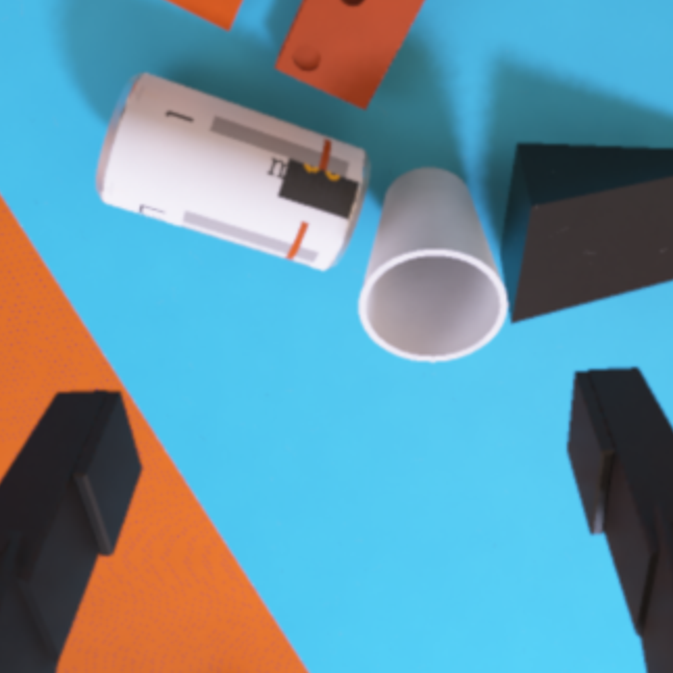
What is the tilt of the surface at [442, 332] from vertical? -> 7 degrees
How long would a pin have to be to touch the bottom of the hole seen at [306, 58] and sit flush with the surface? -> 3 millimeters
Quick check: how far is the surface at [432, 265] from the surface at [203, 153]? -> 146 millimeters
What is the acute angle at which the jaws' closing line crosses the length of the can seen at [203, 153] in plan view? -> 24 degrees
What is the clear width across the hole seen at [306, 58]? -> 13 millimeters
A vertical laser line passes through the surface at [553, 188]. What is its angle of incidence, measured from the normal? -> 90 degrees
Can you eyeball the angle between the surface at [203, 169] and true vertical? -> 61 degrees
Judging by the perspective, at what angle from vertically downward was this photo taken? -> 44 degrees
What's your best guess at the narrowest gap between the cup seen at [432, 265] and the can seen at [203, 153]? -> 13 millimeters
